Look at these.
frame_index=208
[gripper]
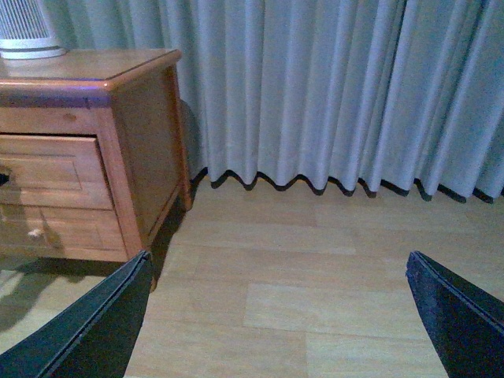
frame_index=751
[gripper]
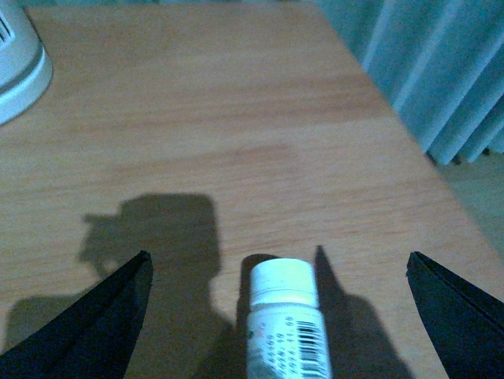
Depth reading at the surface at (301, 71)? 25.6cm.
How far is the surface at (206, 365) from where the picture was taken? 12.2cm.
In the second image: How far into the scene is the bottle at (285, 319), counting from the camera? 10.7cm.
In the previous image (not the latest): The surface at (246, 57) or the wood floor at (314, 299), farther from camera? The surface at (246, 57).
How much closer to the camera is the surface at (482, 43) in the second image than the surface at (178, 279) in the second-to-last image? 21.2cm.
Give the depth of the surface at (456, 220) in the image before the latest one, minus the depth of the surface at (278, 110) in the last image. 81.4cm.
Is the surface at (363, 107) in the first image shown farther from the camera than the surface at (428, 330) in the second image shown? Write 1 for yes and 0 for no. 1
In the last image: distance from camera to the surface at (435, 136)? 74.1cm.
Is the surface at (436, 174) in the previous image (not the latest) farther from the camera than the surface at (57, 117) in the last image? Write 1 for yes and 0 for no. 1
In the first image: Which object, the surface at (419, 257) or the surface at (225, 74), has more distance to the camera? The surface at (225, 74).
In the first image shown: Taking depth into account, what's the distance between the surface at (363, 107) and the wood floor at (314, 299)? 59.0cm.
